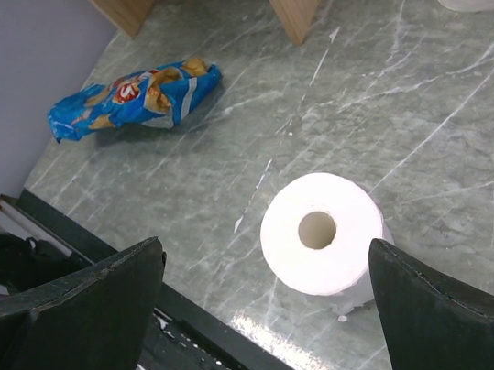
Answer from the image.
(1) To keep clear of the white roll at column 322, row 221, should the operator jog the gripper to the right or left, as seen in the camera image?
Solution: left
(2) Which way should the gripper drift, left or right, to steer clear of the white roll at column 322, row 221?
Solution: left
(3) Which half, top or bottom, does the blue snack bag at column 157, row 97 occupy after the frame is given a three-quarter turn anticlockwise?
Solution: top
